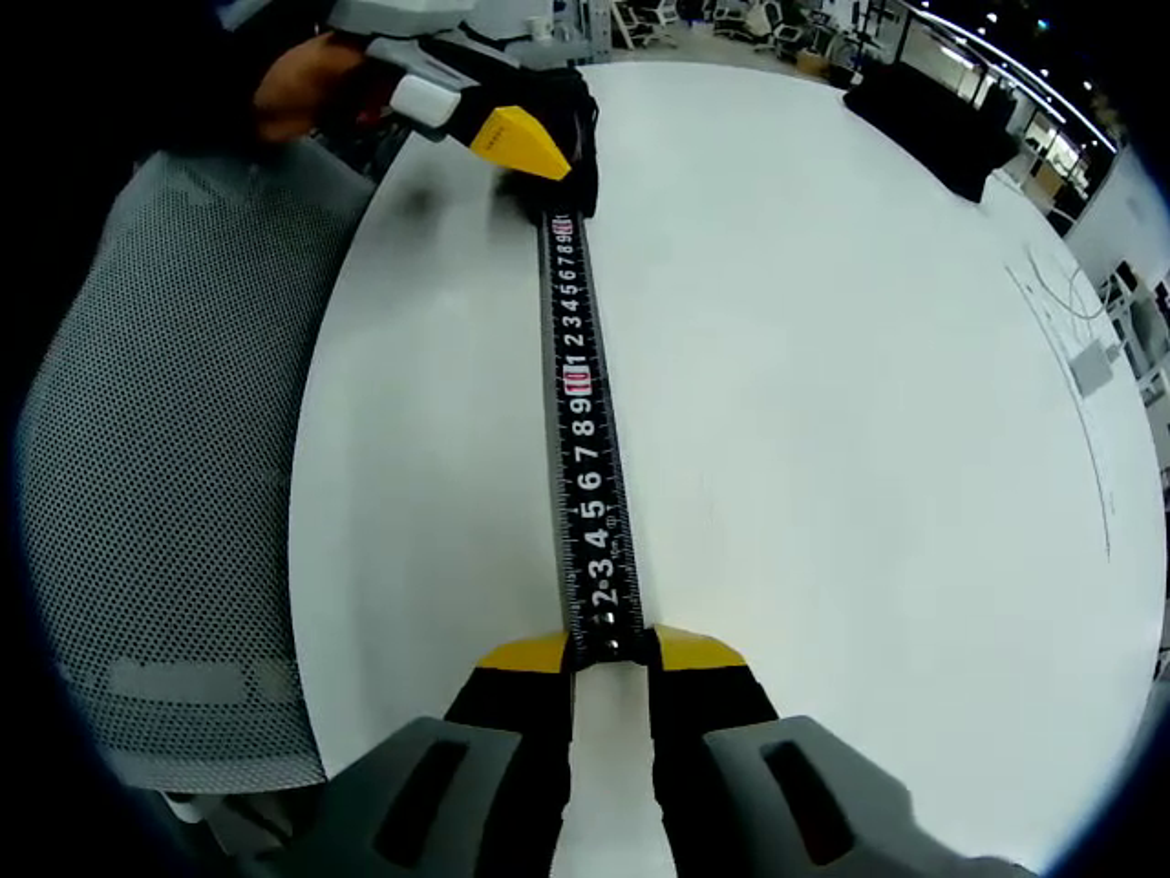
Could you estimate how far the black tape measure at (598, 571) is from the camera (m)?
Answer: 0.121
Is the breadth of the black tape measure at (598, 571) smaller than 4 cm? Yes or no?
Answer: Yes.
